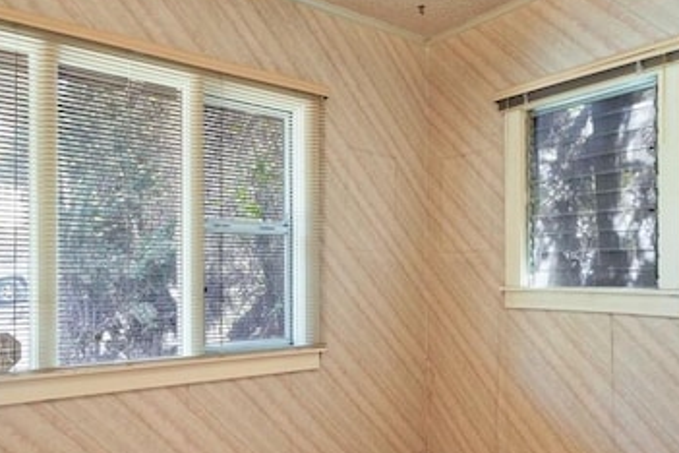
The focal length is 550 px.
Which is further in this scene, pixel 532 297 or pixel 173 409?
pixel 532 297

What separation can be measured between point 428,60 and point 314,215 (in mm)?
1339

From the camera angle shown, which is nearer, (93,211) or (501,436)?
(93,211)

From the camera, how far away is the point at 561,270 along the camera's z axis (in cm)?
282

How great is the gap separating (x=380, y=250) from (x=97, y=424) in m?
1.76

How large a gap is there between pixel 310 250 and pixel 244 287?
16.3 inches

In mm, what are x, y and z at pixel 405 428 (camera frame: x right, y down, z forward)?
(393, 1227, 3252)

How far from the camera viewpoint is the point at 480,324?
3.11m

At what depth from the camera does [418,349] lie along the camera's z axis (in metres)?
3.36

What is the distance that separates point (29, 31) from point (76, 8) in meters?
0.22

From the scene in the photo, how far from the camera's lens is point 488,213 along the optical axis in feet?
10.2

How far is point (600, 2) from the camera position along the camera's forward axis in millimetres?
2715

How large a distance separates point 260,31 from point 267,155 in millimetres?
617

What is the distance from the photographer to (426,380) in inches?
133

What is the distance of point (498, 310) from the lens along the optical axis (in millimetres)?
3032

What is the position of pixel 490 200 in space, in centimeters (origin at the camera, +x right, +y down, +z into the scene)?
(84, -14, 311)

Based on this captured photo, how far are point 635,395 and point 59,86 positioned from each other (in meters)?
2.80

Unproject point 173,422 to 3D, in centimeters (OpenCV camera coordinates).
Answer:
(-75, 88, 236)

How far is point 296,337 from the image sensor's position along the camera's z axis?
2868mm

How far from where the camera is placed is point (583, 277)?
2.74 meters
